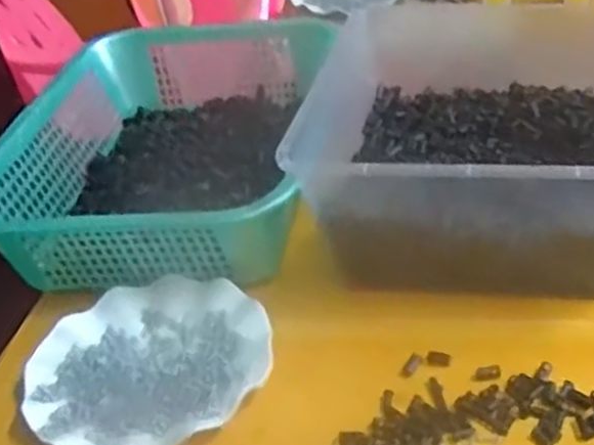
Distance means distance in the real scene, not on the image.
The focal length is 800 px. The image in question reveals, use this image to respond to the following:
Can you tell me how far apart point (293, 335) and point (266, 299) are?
1.94 inches

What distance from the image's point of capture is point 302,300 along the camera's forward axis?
2.180 ft

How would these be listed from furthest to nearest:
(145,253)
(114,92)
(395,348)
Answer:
(114,92) → (145,253) → (395,348)

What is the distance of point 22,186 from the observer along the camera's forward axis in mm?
791

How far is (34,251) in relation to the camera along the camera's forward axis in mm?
733

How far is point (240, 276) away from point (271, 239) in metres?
0.042

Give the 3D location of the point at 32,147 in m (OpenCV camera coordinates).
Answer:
(-0.247, -0.070, 0.818)

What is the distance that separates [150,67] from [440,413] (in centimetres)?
59.7

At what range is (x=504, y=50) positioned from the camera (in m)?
1.090

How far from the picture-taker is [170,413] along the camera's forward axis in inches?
23.59

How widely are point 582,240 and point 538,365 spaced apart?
0.340 feet

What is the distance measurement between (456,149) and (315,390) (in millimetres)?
266

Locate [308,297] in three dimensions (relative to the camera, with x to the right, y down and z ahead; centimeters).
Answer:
(1.1, 6.2, 66.8)

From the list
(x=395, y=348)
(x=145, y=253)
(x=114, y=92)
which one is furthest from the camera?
(x=114, y=92)

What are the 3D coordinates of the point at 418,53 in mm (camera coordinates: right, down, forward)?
(175, -241, 1143)

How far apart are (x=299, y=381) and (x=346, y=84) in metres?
0.310

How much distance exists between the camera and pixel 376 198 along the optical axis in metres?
0.630

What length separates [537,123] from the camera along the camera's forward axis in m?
0.745

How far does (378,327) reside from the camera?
0.635 metres

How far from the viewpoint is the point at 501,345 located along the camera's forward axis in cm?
60.0

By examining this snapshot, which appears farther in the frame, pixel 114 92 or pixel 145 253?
pixel 114 92

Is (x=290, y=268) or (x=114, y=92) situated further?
(x=114, y=92)

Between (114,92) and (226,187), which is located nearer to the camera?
(226,187)
